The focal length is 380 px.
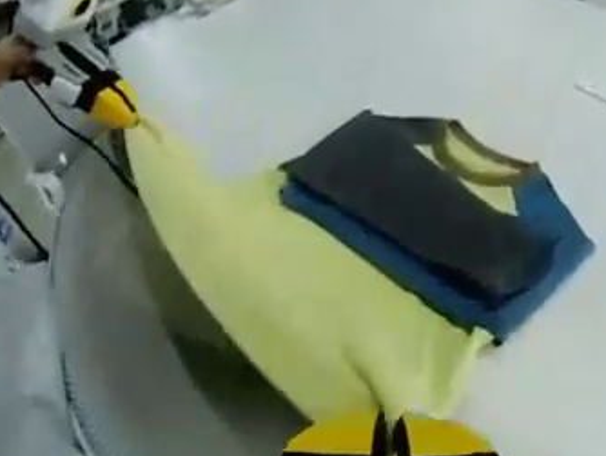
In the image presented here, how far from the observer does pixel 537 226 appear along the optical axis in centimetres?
31.8

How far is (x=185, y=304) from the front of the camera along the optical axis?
1.217 ft

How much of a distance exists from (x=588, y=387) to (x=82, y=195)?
73.1 cm

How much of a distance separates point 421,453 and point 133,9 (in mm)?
6068

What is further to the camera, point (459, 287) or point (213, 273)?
point (459, 287)

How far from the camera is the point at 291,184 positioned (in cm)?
43.9

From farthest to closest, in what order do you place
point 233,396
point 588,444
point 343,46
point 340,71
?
point 343,46, point 340,71, point 233,396, point 588,444

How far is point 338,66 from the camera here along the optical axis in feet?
2.148

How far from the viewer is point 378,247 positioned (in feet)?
1.144

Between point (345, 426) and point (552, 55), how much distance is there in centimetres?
74.5

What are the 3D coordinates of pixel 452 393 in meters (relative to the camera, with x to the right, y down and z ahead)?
(0.105, 0.122, 0.246)

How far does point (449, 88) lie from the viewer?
53.2cm

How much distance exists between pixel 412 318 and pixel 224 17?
1.219 meters

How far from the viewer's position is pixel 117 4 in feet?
14.275

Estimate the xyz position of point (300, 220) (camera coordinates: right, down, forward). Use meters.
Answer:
(-0.003, -0.008, 0.405)

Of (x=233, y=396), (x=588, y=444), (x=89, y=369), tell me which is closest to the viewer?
(x=588, y=444)

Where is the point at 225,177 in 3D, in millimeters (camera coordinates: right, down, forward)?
(-104, -67, 502)

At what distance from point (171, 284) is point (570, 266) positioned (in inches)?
15.70

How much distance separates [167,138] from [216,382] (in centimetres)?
21.1

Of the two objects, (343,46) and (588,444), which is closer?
(588,444)

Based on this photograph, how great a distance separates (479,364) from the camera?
26.0 centimetres

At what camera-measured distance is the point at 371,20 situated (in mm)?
800
